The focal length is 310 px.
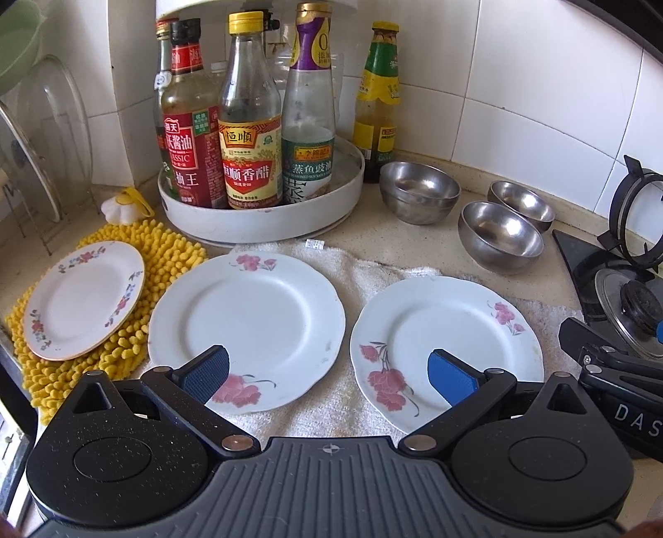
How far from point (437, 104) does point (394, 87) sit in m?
0.101

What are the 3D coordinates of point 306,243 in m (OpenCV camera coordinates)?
(-0.027, -0.039, 0.346)

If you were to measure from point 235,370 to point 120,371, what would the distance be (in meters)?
0.106

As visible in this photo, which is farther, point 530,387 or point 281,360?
point 281,360

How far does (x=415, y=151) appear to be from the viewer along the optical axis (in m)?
0.500

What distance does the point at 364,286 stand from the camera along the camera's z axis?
12.06 inches

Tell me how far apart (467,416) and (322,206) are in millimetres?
297

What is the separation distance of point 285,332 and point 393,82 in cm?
36.9

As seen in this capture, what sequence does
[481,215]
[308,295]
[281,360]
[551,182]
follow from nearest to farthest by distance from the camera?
[281,360] < [308,295] < [481,215] < [551,182]

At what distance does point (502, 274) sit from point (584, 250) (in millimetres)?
227

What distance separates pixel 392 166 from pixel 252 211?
0.212 meters

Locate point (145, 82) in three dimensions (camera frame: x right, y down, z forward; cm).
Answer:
(-26.1, -27.8, 31.2)

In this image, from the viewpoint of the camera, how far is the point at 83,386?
0.070m

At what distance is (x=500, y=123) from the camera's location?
0.412m

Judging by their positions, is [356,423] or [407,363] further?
[407,363]

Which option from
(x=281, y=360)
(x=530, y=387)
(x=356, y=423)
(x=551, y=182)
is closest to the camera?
(x=530, y=387)

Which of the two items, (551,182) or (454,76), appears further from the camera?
(551,182)

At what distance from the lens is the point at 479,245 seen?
1.017 ft

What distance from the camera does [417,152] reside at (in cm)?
49.9

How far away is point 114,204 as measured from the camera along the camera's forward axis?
32.6cm

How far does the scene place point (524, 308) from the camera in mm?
299

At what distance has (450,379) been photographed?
116 mm

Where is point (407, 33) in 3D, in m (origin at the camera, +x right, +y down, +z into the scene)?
(0.120, -0.386, 0.362)
